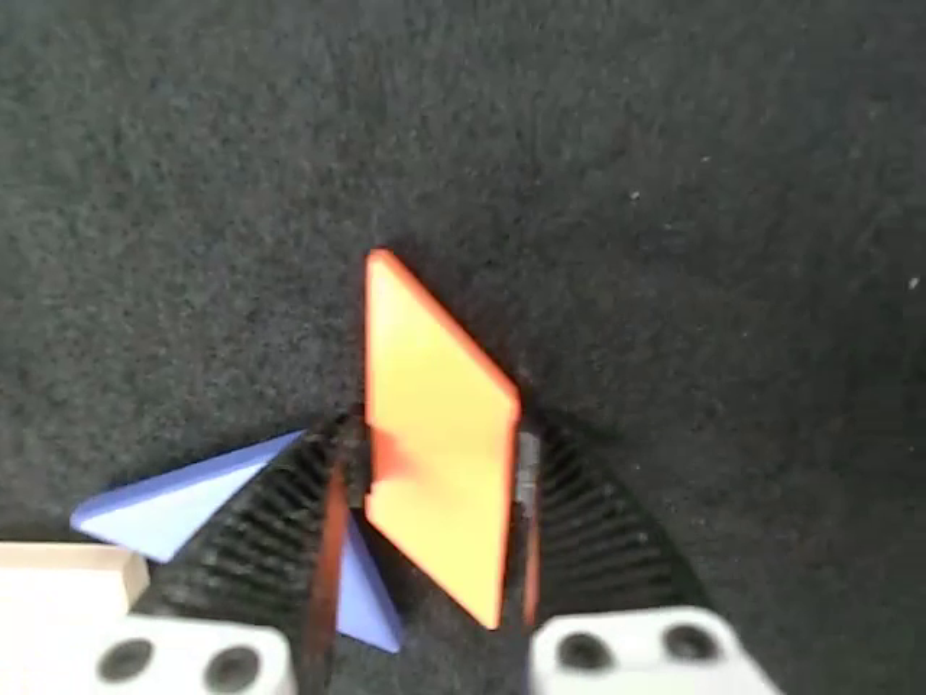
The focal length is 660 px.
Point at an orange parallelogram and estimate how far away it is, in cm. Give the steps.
Pixel: (434, 393)
Endpoints: (372, 439), (515, 439)
Apparent span = 515 - 372 = 143 px
Actual span ≈ 2.6 cm
Depth = focal length · actual span / apparent span = 660 · 2.6 / 143 = 12.0 cm
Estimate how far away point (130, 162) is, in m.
0.108
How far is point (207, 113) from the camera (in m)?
0.105
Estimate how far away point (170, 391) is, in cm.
12.2
